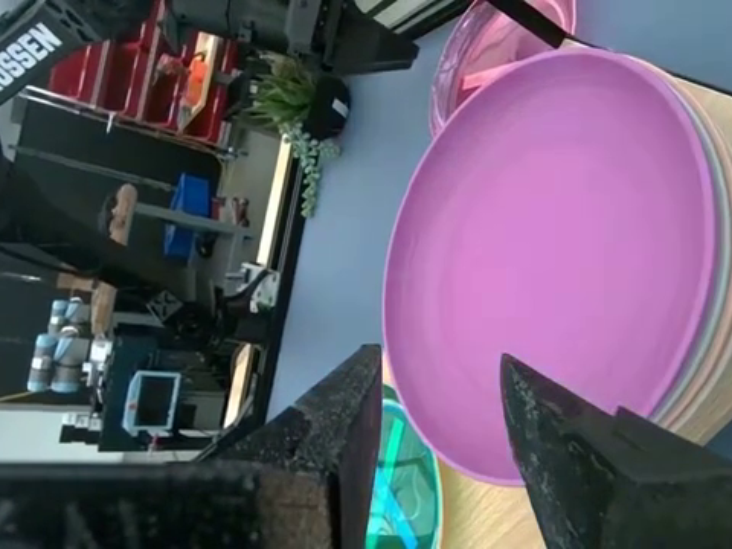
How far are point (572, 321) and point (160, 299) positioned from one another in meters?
0.518

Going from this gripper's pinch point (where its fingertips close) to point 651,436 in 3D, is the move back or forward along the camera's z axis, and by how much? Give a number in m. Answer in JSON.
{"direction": "back", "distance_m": 0.045}

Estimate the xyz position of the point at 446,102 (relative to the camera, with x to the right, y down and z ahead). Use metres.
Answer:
(0.073, -0.157, 0.448)

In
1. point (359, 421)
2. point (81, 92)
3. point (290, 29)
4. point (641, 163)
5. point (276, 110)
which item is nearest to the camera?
point (359, 421)

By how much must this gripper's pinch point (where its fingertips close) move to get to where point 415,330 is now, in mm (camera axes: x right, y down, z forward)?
(15, 14, 186)

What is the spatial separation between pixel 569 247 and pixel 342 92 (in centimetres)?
46.8

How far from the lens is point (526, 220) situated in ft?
0.814

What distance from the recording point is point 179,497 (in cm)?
3.7

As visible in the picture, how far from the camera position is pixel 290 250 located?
69.1 centimetres

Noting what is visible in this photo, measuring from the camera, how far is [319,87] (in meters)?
0.594

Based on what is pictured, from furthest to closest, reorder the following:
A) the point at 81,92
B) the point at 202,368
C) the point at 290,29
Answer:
1. the point at 81,92
2. the point at 202,368
3. the point at 290,29

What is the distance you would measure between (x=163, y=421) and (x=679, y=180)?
2669mm

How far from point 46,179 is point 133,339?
180.8 cm

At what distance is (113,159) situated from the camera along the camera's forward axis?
3597mm

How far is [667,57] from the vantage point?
274 millimetres

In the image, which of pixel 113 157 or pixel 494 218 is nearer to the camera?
pixel 494 218

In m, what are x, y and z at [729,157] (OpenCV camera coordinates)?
(0.121, -0.039, 0.159)

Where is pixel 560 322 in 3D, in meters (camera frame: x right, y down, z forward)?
(0.089, 0.022, 0.222)

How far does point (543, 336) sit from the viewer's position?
0.752 feet

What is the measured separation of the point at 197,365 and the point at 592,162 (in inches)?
110.69

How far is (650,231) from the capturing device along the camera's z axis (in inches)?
7.14

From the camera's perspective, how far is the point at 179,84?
338.7cm

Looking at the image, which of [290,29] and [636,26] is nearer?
[636,26]

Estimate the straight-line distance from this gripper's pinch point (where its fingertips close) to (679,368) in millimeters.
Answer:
92

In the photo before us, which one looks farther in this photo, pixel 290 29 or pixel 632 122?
pixel 290 29

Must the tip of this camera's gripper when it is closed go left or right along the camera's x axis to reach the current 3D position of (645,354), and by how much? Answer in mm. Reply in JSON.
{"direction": "right", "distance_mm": 85}

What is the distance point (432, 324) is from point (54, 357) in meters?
2.603
